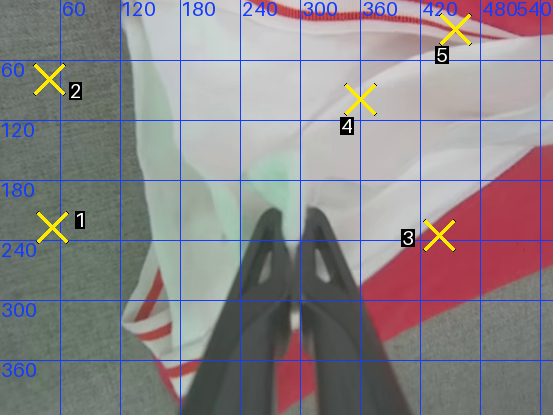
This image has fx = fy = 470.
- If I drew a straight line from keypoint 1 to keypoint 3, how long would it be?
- About 13.4 cm.
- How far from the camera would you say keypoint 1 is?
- About 14.9 cm.
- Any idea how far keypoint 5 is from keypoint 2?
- About 13.6 cm.
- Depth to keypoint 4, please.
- About 14.1 cm.
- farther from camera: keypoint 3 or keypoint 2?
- Keypoint 3.
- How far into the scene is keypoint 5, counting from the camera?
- About 15.7 cm.
